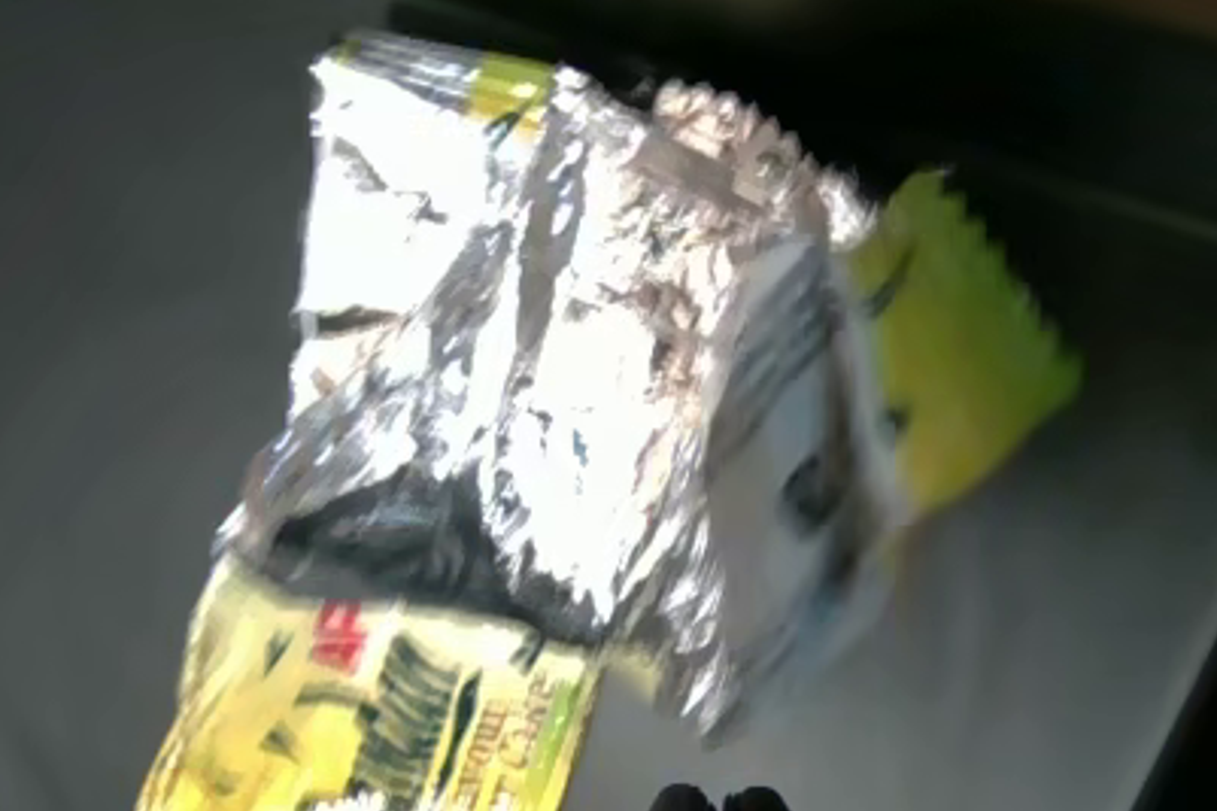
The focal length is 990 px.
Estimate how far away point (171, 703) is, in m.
0.15
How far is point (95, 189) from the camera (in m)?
0.12
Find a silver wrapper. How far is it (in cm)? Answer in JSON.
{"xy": [535, 247], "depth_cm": 10.0}
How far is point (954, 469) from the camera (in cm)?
11.7
